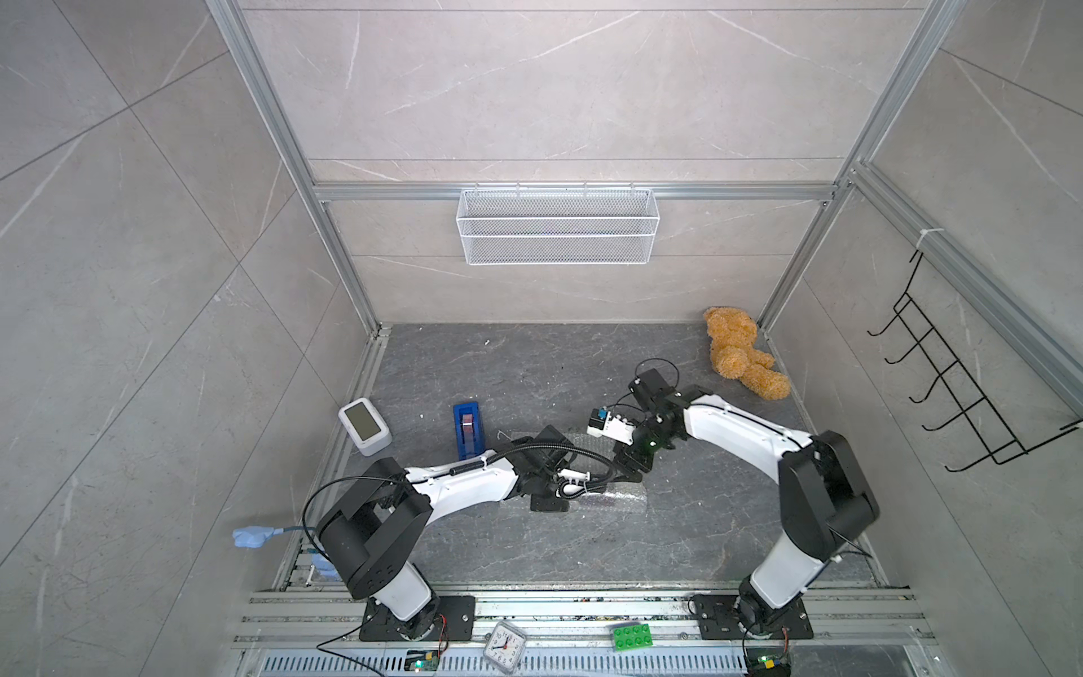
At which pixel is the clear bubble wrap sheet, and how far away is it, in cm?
(625, 496), 84.2 cm
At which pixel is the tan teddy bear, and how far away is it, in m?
(728, 348), 0.969 m
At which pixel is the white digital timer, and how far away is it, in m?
(366, 427), 0.964 m
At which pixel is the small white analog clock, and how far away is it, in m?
(505, 644), 0.708 m
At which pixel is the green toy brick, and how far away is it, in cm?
(636, 637), 70.1 cm
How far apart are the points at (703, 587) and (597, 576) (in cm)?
20.8
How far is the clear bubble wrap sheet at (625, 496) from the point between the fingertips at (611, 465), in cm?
6.9
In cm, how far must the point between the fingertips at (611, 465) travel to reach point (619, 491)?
5.7
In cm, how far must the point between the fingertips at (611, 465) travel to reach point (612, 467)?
7.8
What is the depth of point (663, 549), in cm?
83.2
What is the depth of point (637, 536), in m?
0.85
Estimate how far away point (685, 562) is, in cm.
81.9
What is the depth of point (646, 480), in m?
0.93
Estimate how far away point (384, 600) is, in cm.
55.5
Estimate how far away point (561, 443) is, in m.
0.71
